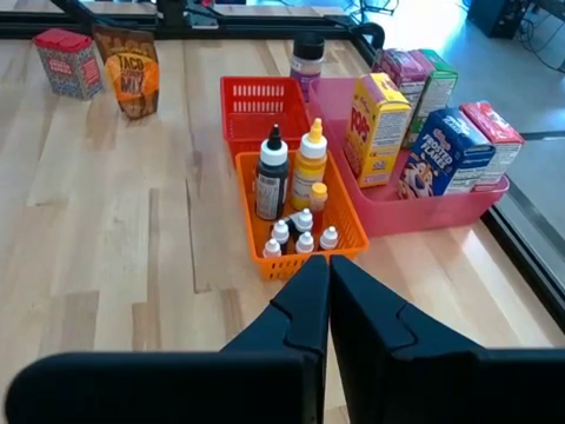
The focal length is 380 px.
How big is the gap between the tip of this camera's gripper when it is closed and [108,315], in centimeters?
31.5

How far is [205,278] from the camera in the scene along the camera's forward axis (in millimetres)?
394

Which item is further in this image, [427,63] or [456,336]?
[427,63]

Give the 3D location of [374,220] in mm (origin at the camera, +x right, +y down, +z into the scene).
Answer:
(103, 10, 420)

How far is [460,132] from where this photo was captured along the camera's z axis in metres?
0.379

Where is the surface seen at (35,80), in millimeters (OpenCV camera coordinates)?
(-381, -203, 602)

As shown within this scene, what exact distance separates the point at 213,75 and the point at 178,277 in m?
0.401

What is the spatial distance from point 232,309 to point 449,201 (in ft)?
0.855

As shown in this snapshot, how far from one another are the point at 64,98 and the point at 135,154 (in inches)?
6.96

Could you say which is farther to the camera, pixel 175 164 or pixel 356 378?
pixel 175 164

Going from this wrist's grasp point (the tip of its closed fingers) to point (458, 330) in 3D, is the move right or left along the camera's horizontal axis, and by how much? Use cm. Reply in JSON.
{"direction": "right", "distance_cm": 16.1}

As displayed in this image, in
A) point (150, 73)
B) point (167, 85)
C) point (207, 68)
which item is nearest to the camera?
point (150, 73)

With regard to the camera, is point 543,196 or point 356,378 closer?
point 356,378

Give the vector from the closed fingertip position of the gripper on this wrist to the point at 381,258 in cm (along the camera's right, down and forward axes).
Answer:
(9.7, 3.4, 31.7)

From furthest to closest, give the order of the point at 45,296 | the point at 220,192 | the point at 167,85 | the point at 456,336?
the point at 167,85
the point at 220,192
the point at 45,296
the point at 456,336

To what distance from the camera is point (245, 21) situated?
30.51 inches

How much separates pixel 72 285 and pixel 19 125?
0.940 ft

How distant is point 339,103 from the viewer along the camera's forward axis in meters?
0.580

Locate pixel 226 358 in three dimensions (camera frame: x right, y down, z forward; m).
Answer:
(-0.005, 0.014, 0.036)

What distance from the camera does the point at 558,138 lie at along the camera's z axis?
2.191 m

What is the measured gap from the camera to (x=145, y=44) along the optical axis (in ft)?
1.637

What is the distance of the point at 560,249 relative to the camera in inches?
63.23

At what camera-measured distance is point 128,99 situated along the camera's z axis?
0.534 m

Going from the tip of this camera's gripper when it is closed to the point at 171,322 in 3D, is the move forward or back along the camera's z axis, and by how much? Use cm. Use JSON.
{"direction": "forward", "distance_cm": 25.1}

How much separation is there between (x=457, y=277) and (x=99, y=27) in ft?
1.760

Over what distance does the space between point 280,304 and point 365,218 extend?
13.82 inches

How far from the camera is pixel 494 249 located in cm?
44.6
